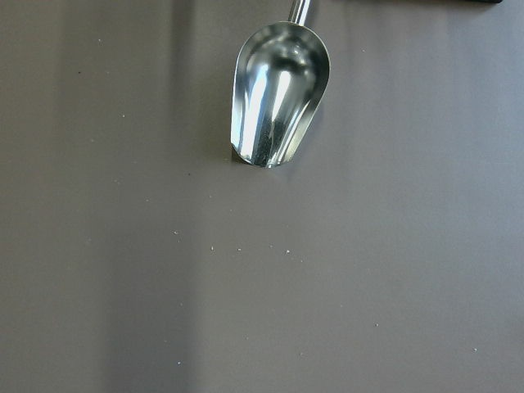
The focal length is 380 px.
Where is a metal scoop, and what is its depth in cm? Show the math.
Pixel: (282, 63)
Endpoints: (234, 77), (324, 88)
Apparent size = sqrt((324 - 234)**2 + (88 - 77)**2) = 91 px
True size ~ 9.3 cm
Depth = focal length * true size / apparent size = 380 * 9.3 / 91 = 38.8 cm
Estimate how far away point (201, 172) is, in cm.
40.9
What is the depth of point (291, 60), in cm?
39.9
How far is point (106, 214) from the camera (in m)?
0.400
